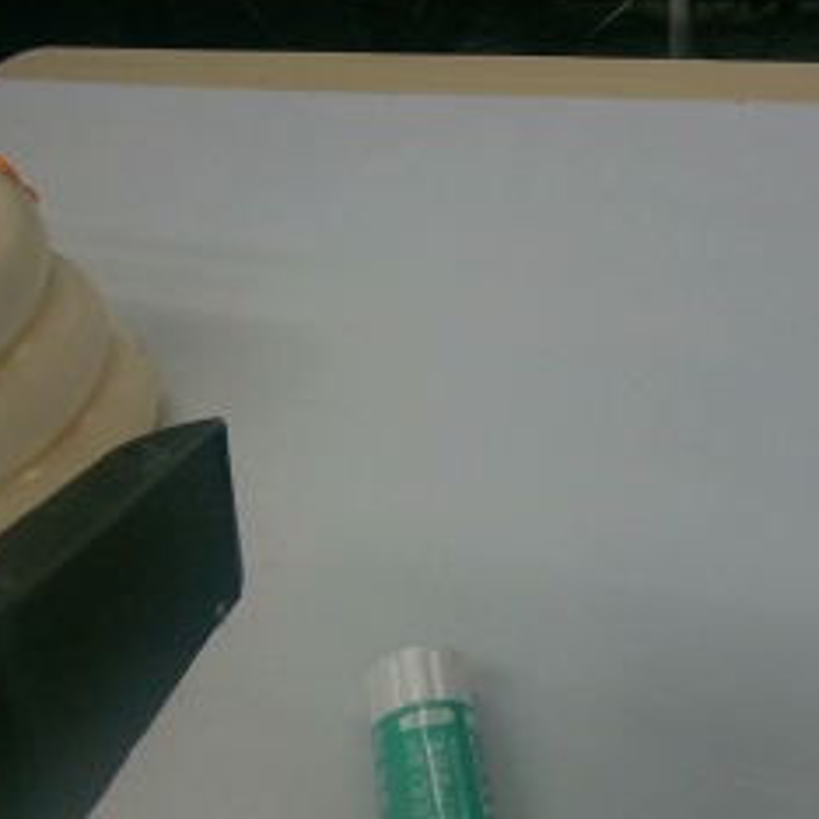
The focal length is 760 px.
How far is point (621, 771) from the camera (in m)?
0.18
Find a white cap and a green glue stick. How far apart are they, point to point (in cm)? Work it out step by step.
White cap: pixel (418, 673), depth ~ 18.1 cm
Green glue stick: pixel (428, 771), depth ~ 16.5 cm
Offset in the image plane ~ 1.7 cm
Depth offset = 18.1 - 16.5 = 1.6 cm
Distance = sqrt(offset in the image plane**2 + depth offset**2) = sqrt(1.7**2 + 1.6**2) = 2.3 cm
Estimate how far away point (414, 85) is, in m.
0.50
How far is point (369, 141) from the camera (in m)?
0.41
